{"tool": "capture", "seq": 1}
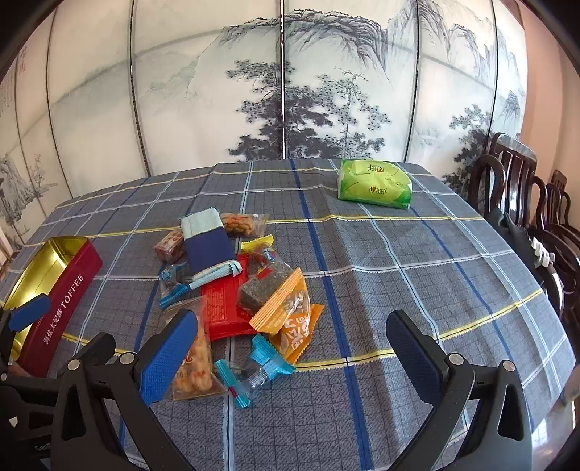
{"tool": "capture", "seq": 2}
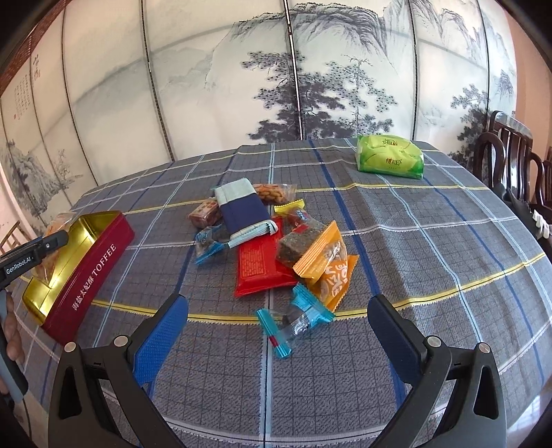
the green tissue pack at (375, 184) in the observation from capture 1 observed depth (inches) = 14.1
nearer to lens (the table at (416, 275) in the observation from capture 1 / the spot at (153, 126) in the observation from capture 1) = table at (416, 275) in the observation from capture 1
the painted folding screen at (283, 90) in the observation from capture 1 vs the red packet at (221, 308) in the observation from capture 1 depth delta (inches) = 13.6
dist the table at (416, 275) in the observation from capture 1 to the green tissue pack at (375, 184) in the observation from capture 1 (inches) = 7.0
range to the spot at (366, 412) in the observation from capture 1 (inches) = 5.4
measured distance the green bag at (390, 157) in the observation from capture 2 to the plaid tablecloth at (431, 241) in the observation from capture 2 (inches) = 7.5
